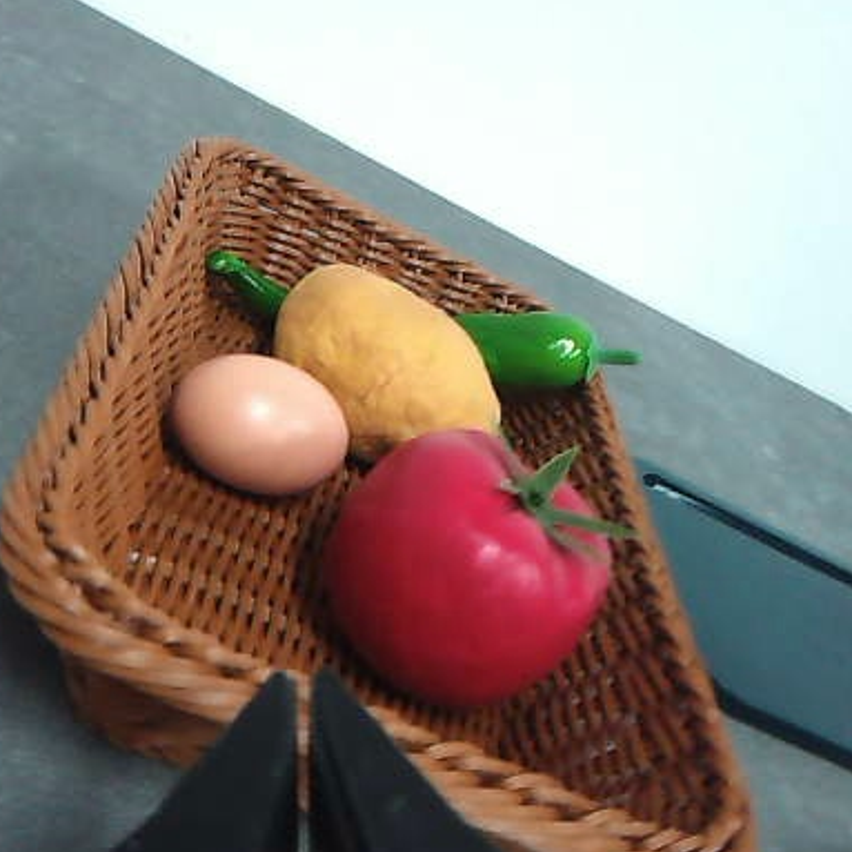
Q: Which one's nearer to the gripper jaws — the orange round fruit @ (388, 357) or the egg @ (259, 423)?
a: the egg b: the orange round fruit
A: a: the egg
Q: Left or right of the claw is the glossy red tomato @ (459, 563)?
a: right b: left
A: a: right
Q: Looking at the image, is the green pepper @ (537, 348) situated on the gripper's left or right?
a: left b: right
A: b: right
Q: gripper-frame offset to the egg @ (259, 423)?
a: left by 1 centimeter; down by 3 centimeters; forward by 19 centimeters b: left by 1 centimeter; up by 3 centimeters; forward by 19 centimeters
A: a: left by 1 centimeter; down by 3 centimeters; forward by 19 centimeters
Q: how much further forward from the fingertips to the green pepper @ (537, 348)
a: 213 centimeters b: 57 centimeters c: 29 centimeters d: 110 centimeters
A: c: 29 centimeters
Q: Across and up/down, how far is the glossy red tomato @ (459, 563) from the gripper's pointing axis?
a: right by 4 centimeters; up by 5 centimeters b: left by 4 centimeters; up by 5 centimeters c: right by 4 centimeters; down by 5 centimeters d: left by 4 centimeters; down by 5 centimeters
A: c: right by 4 centimeters; down by 5 centimeters
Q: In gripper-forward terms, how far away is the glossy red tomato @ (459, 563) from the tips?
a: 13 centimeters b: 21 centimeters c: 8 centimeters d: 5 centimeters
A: a: 13 centimeters
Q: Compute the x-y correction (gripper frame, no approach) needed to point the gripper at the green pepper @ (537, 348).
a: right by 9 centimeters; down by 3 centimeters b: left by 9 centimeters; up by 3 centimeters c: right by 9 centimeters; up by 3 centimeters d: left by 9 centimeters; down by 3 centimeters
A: a: right by 9 centimeters; down by 3 centimeters
